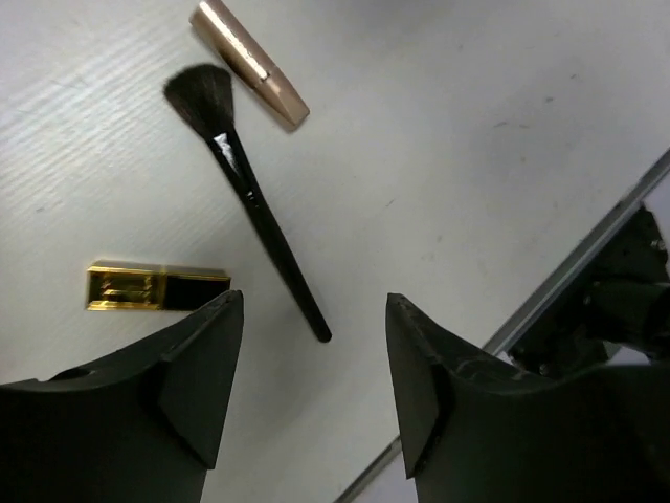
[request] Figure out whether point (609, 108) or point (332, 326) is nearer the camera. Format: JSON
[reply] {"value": "point (332, 326)"}
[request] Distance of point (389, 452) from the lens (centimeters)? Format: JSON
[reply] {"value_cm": 33.2}
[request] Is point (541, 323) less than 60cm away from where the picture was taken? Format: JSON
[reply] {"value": true}
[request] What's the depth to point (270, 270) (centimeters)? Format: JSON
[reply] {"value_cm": 27.0}
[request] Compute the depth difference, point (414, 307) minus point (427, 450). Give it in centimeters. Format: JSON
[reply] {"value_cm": 3.8}
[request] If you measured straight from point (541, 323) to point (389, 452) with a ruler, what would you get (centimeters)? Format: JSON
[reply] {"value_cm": 17.5}
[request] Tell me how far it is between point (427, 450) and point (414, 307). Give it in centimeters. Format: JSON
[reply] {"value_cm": 4.6}
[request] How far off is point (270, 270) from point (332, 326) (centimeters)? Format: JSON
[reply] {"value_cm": 6.2}
